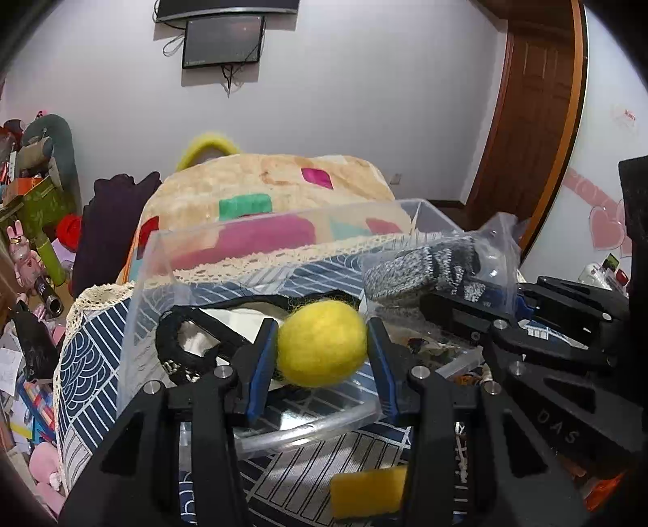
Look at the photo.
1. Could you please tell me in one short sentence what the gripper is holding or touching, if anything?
The gripper is holding a fuzzy yellow ball between its jaws.
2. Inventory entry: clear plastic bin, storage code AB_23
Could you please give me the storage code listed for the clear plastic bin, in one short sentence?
The storage code listed for the clear plastic bin is AB_23.
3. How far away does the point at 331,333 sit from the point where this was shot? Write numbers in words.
Ten centimetres
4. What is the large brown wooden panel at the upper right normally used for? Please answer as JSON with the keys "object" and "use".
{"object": "door", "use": "closing off or giving access to a room"}
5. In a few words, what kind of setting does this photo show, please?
A cluttered room in a home
